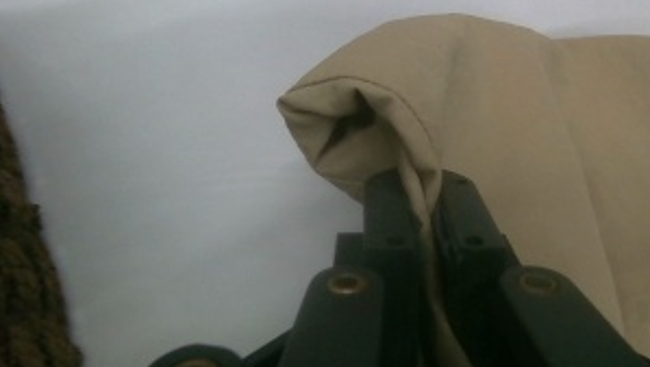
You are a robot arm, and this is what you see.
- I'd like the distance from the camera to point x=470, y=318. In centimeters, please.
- 8.0 cm
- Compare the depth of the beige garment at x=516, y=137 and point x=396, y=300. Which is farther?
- The beige garment at x=516, y=137
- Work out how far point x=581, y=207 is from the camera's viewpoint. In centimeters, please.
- 17.4 cm
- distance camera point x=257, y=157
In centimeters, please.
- 19.6 cm
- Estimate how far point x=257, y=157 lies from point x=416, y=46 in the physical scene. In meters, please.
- 0.088 m
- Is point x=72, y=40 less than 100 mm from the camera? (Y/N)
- N
